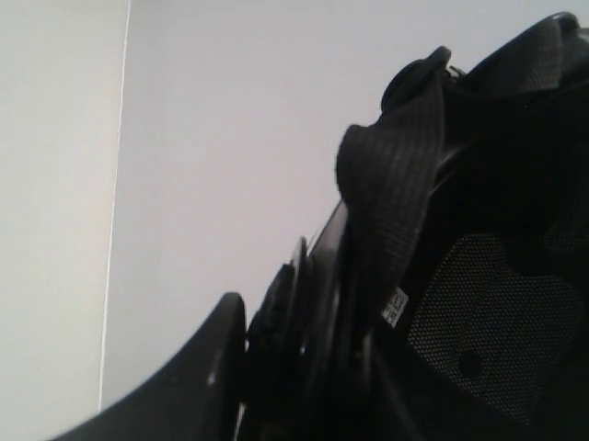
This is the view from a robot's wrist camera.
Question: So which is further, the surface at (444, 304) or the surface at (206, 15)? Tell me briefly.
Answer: Probably the surface at (206, 15).

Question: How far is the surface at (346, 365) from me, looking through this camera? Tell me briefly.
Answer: 3.6 inches or so.

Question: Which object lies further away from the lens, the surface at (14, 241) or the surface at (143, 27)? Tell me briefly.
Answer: It would be the surface at (143, 27).

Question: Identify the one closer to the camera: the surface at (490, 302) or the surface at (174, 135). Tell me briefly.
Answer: The surface at (490, 302) is in front.

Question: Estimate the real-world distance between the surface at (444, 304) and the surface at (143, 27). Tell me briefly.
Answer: approx 53.7 inches

